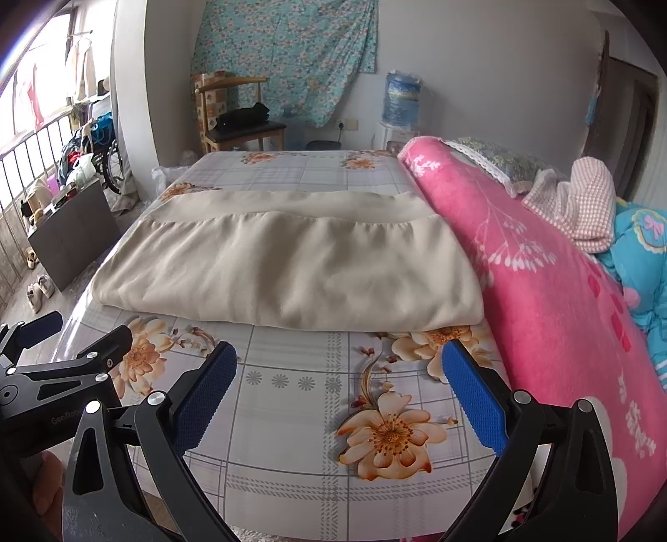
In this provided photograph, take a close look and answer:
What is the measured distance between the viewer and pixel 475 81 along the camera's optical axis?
4.513 feet

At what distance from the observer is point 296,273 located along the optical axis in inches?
10.51

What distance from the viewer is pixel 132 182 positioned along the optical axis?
1257mm

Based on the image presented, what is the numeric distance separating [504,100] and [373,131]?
47.14 inches

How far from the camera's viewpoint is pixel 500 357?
22.8 centimetres

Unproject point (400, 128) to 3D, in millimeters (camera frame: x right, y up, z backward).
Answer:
(402, 977, -1495)

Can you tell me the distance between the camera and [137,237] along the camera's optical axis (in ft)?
1.025

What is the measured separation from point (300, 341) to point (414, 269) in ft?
0.498

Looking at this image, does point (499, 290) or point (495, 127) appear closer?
point (499, 290)

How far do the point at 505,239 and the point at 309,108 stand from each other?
5.690ft

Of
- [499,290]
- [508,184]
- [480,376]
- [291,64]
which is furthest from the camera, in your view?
[291,64]

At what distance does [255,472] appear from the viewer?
152 mm

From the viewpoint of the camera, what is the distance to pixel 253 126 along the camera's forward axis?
1154 mm

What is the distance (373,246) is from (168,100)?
180.3 centimetres

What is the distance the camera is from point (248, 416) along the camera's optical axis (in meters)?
0.188

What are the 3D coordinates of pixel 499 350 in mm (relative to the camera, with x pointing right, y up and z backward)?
(187, -90, -252)

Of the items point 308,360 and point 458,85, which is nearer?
point 308,360

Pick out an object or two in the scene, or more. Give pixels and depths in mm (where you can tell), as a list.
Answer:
- rolled pink blanket [542,292]: 260 mm
- checked pink-and-white cloth [584,200]
